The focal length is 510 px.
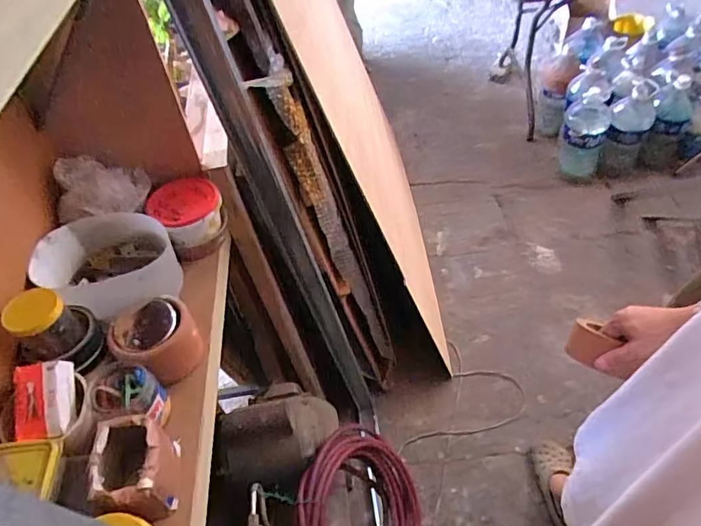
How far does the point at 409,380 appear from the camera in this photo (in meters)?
1.527

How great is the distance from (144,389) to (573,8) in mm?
2459

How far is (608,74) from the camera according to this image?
2086 millimetres

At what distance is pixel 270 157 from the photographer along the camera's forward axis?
2.734 ft

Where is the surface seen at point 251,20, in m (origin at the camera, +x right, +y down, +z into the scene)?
(-0.136, -0.337, 0.715)

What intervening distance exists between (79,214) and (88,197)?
0.086 feet

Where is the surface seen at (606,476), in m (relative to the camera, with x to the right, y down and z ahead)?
(0.267, 0.223, 0.514)

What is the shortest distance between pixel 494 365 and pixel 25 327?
50.39 inches

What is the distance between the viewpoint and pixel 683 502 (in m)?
0.327

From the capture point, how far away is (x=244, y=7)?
0.704m

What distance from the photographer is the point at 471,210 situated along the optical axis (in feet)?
6.793

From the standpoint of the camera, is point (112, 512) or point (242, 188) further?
point (242, 188)

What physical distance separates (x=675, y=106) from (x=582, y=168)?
16.73 inches

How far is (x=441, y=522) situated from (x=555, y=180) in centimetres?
146.7

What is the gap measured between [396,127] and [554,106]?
2.429ft

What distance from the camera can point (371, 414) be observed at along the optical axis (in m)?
1.442

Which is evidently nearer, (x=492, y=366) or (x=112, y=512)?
(x=112, y=512)

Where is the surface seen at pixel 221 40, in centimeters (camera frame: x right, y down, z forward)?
(-16.4, -28.5, 66.1)

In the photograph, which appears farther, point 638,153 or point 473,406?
point 638,153

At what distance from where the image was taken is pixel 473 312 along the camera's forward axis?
1.691 m

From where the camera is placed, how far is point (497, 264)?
1866 millimetres

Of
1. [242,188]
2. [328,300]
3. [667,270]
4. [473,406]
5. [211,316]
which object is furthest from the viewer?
[667,270]

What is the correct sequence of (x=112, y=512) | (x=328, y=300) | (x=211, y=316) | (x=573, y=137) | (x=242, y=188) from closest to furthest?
(x=112, y=512)
(x=211, y=316)
(x=242, y=188)
(x=328, y=300)
(x=573, y=137)
